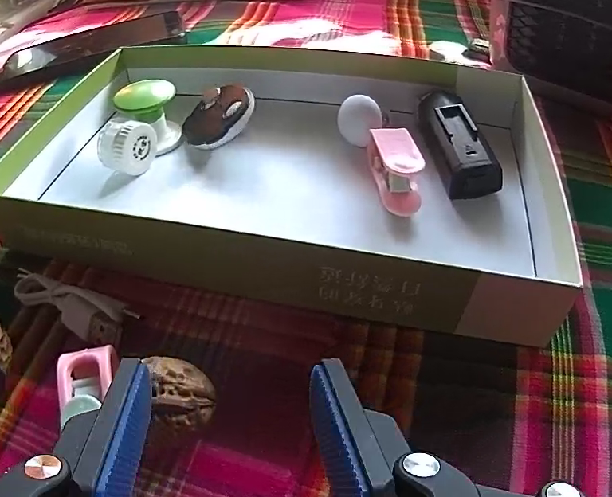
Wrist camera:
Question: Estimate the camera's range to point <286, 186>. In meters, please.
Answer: 0.226 meters.

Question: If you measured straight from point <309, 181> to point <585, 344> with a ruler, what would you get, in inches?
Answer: 5.6 inches.

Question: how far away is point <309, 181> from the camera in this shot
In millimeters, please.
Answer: 229 millimeters.

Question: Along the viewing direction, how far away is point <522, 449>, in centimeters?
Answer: 14.1 centimeters.

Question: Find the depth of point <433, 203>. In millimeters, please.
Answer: 217 millimeters.

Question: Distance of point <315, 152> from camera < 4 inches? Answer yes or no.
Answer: No.

